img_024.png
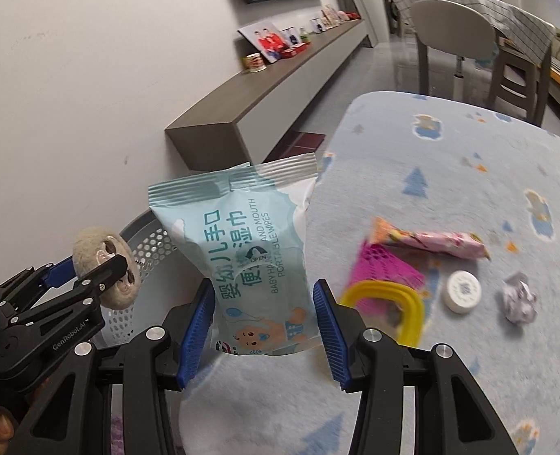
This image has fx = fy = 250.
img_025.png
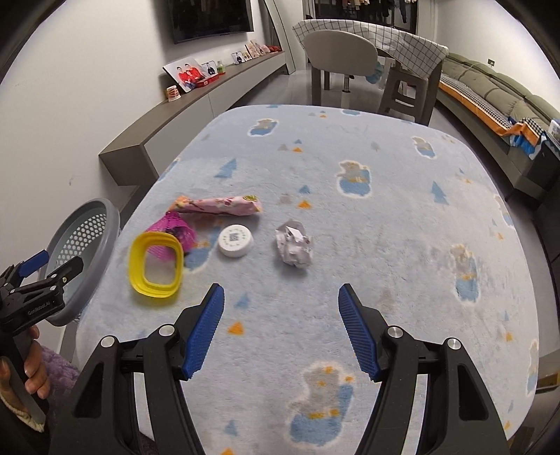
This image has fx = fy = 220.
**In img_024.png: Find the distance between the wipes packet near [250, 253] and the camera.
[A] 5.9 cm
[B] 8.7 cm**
B

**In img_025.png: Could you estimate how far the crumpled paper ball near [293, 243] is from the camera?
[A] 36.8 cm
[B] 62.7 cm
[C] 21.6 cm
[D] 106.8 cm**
C

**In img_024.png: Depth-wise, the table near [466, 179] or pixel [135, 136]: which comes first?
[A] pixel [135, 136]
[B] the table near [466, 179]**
B

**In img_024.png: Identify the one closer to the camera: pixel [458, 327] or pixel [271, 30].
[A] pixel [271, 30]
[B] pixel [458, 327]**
B

